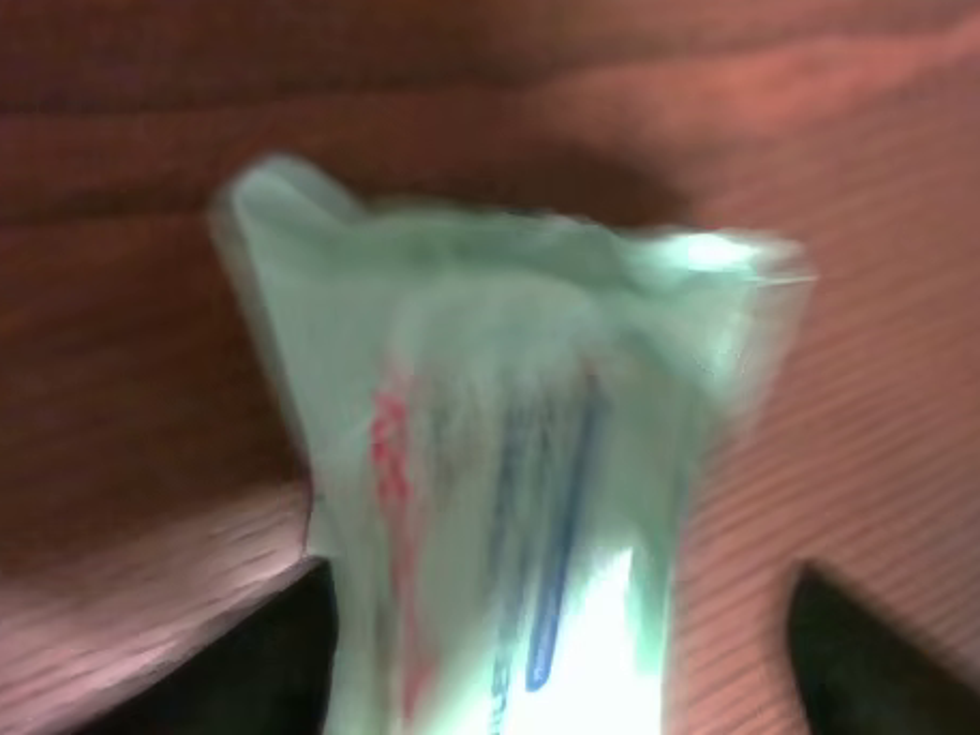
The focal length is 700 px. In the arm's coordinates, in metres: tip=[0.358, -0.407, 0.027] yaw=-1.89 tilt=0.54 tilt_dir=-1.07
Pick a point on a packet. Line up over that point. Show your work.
Packet: pixel (507, 393)
Where the gripper would land: (494, 537)
Error right in the picture ≈ 0.002 m
Error up in the picture ≈ 0.025 m
Picture right, in the arm's axes = (cos(yaw), sin(yaw)) = (cos(-1.89), sin(-1.89)) = (-0.314, -0.949)
Picture up, in the arm's axes = (-sin(yaw), cos(yaw)) = (0.949, -0.314)
Move = error right × picture right + error up × picture up = 0.002 × (-0.314, -0.949) + 0.025 × (0.949, -0.314) = (0.023, -0.010) m
New position = tip + move = (0.358, -0.407) + (0.023, -0.010) = (0.381, -0.417) m
Distance to move = √(0.023² + (-0.010)²) = 0.025 m
Lined up before moving (within 0.02 m)? 0.025 ≥ 0.02, so no
